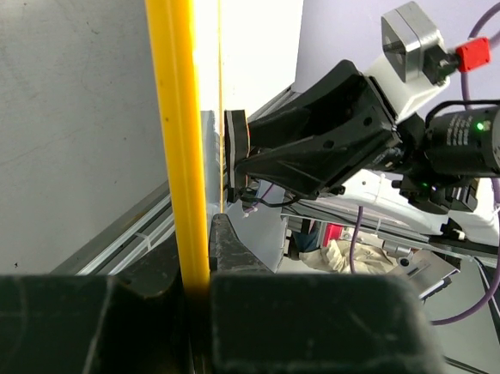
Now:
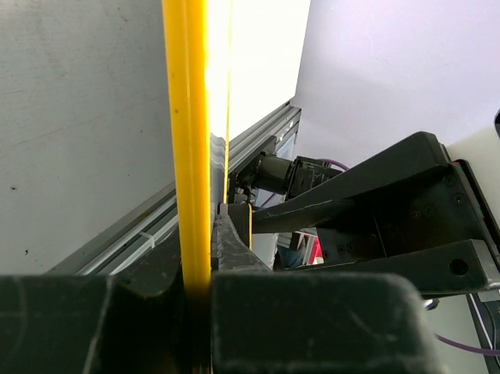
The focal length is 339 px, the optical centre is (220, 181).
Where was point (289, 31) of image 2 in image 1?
[283, 16]
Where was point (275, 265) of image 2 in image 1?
[290, 248]
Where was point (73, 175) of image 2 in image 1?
[56, 189]
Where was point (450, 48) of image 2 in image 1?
[456, 21]
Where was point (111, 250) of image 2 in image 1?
[104, 254]
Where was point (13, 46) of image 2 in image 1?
out of view
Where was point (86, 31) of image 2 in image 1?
[54, 50]
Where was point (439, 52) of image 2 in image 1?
[444, 26]
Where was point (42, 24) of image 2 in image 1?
[7, 50]
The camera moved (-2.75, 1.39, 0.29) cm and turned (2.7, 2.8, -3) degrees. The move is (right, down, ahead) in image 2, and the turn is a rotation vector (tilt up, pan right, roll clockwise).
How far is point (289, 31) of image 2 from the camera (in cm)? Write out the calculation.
Same point in image 1: (283, 16)
Lens distortion: small
Without the rotation = (283, 16) rotated by (-2.7, -2.8, 3) degrees = (273, 40)
Parallax in x = 273 − 289 = -16 px
Pixels from centre = 273 − 220 = 53 px
Depth = (focal length × move right − pixels from centre × move ahead) / parallax = (339 × (-2.75) − 53 × 0.29) / (-16) = (-932.25 − 15.37) / (-16) = -947.62 / (-16) = 59.2 cm
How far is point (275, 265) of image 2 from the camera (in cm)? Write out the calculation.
Same point in image 1: (290, 248)
Lens distortion: small
Without the rotation = (290, 248) rotated by (-2.7, -2.8, 3) degrees = (270, 267)
Parallax in x = 270 − 275 = -5 px, too small to triangulate
Depth ≈ 197.9 cm
